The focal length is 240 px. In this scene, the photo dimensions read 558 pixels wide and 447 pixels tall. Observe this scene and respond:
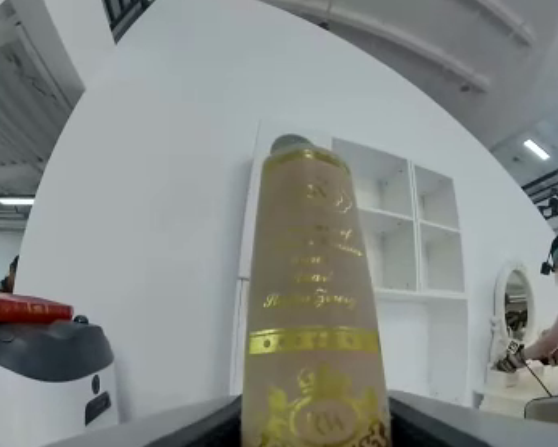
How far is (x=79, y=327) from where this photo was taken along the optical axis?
506 mm

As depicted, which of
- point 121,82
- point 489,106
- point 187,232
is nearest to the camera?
point 187,232

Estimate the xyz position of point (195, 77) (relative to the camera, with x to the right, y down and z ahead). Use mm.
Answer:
(-495, -873, 1374)

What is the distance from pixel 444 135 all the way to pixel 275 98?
4.154 feet

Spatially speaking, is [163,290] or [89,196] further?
[89,196]

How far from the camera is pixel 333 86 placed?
1536 mm

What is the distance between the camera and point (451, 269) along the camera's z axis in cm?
98.0

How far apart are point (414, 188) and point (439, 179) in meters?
0.257

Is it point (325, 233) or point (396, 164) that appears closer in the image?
point (325, 233)

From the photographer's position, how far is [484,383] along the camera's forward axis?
93.6cm

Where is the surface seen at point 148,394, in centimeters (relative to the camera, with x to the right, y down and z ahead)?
(-54.3, 64.9, 75.8)

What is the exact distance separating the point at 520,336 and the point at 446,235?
1101mm

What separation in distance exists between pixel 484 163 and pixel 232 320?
7.244 ft

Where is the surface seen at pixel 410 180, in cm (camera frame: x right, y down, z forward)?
(59.4, -21.5, 103.4)

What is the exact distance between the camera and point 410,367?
3.093 feet

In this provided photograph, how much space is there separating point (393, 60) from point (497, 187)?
12.444 ft

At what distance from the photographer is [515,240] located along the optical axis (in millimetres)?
1404

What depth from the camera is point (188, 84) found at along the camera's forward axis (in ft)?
4.425

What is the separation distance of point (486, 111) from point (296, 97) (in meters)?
5.770

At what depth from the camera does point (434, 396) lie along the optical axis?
852 millimetres

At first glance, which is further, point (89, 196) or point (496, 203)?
point (496, 203)

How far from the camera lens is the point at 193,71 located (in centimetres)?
139.5

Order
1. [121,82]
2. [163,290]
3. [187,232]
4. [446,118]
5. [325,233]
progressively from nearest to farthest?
[325,233] → [163,290] → [187,232] → [121,82] → [446,118]
